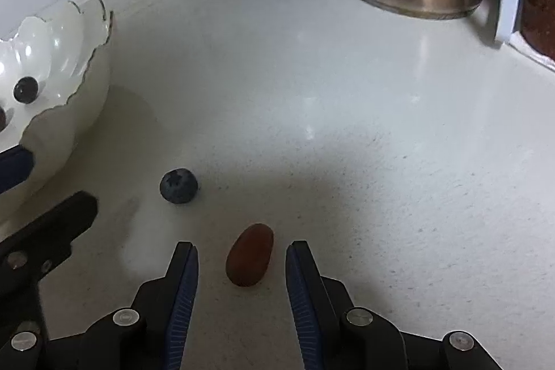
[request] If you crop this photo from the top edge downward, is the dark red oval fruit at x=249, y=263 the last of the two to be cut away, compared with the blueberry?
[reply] Yes.
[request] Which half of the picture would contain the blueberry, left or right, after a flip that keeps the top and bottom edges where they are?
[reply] Right.
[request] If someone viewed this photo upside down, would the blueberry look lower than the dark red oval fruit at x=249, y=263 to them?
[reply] Yes.
